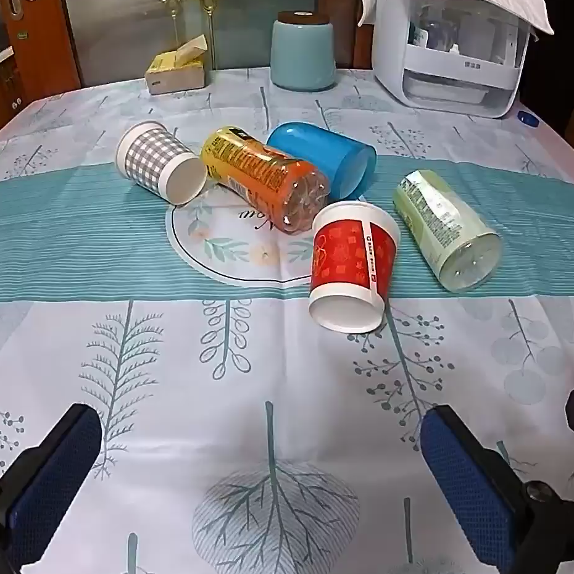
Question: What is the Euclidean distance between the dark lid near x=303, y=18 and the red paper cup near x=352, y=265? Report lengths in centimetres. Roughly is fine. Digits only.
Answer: 49

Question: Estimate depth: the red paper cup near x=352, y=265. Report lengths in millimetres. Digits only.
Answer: 244

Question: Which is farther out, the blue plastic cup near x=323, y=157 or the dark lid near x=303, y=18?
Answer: dark lid

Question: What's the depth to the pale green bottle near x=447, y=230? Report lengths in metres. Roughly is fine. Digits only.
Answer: 0.27

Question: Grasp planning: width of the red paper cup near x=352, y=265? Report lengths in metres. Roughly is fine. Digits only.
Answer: 0.06

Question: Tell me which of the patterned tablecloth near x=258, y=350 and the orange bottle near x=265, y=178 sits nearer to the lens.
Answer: patterned tablecloth

